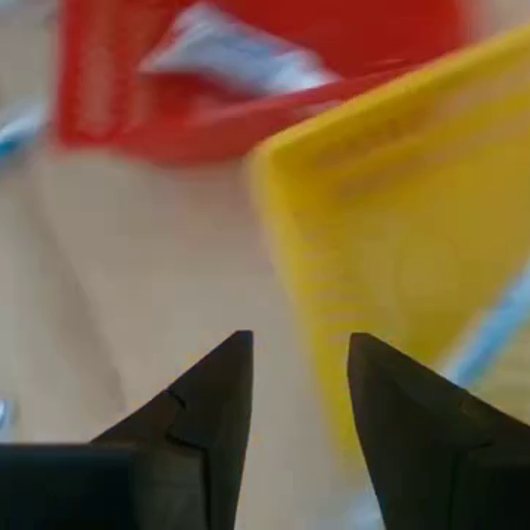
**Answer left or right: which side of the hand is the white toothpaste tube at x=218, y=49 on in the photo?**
left

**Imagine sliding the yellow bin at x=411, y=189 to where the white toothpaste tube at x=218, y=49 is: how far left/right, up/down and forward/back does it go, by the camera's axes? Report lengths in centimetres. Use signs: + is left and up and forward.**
[7.6, 6.5, 2.6]

